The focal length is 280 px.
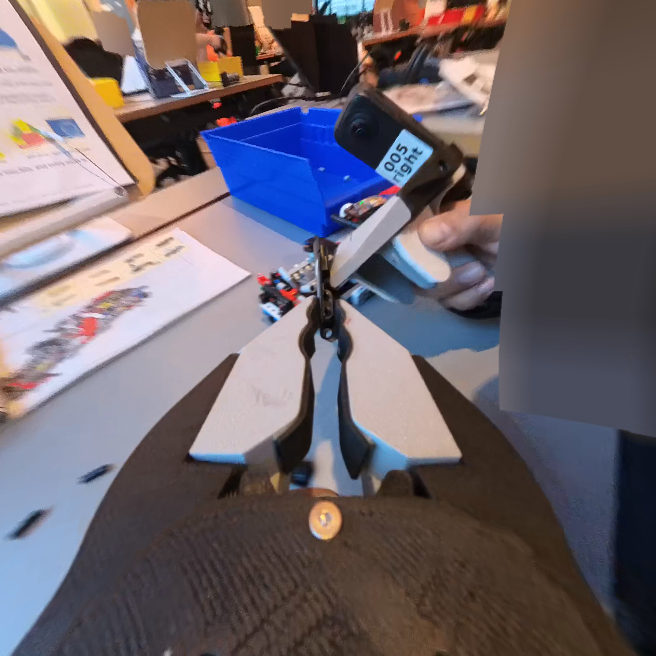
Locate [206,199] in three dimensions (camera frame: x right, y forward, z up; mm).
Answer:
(-231, 524, 244)

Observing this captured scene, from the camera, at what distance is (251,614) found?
40 mm

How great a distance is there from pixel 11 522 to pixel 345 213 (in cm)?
34.6

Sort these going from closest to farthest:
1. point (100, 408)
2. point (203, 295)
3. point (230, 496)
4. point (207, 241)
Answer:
point (230, 496) → point (100, 408) → point (203, 295) → point (207, 241)

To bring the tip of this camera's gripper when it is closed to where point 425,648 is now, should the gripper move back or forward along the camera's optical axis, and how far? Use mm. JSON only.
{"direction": "back", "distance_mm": 115}

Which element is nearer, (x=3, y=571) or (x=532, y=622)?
(x=532, y=622)

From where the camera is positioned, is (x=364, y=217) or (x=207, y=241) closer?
(x=364, y=217)

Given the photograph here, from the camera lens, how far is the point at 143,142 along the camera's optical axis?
1.559m

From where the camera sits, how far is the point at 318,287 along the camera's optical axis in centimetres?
14.0

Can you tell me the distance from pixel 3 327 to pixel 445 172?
0.463 metres

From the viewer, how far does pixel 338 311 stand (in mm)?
123

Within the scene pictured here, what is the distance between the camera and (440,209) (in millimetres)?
211

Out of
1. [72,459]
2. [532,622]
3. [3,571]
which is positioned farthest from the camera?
[72,459]

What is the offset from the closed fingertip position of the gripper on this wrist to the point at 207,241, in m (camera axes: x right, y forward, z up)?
(-0.180, 0.258, 0.114)

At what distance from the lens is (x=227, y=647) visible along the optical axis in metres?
0.037

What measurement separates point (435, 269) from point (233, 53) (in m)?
4.744

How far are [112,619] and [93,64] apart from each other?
9.358 feet

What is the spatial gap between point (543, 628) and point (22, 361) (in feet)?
1.318

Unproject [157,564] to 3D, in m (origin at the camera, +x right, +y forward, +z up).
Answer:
(-0.028, 0.045, -0.038)

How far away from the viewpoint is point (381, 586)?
1.67 inches

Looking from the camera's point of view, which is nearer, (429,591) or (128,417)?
(429,591)

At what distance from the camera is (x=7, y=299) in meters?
0.357

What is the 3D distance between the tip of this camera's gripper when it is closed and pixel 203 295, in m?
0.220

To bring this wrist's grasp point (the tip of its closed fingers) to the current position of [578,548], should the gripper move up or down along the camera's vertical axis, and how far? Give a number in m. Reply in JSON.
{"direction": "down", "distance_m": 0.129}

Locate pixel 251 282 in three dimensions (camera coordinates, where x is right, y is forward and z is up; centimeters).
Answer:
(-9.1, 32.9, 5.5)

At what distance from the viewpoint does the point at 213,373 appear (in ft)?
0.286

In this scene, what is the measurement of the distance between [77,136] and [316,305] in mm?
465
